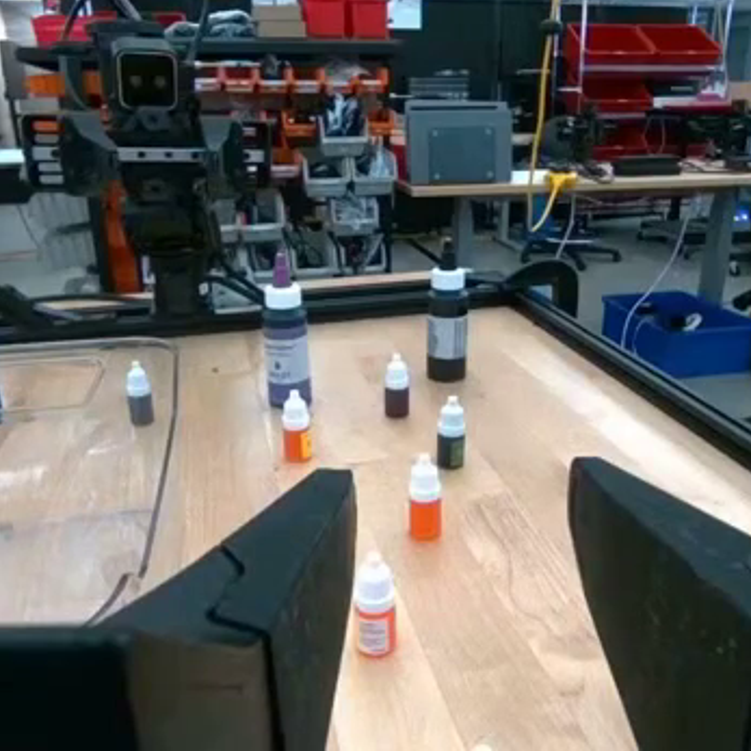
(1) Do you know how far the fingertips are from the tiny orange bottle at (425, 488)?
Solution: 281 mm
